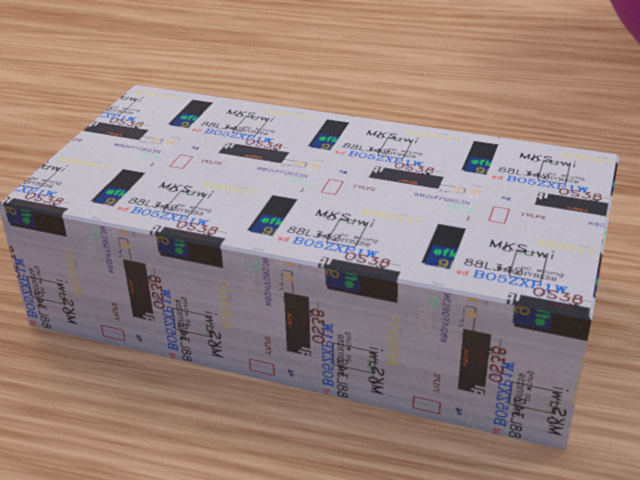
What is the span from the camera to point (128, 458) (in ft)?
0.863

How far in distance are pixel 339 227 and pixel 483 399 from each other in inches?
2.50

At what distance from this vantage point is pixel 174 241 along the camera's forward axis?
0.267 metres

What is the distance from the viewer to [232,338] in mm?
281

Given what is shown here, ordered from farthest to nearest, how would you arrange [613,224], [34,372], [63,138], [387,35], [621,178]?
[387,35]
[63,138]
[621,178]
[613,224]
[34,372]

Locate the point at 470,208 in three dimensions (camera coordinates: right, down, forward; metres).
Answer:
(0.045, -0.009, 0.275)

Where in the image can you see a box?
[325,254]

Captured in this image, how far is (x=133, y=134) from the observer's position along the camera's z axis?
1.038ft

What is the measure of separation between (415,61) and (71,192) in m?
0.243

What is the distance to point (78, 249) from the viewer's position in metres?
0.282

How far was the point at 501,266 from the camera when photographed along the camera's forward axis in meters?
0.252

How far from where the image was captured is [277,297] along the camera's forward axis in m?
0.266

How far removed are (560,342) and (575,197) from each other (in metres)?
0.057

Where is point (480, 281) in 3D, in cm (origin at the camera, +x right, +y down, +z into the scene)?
(4.3, 1.1, 24.6)

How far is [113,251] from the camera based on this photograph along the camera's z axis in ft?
0.910

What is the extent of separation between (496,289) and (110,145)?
142 millimetres

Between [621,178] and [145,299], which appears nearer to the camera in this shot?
[145,299]

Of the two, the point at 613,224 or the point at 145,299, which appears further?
the point at 613,224
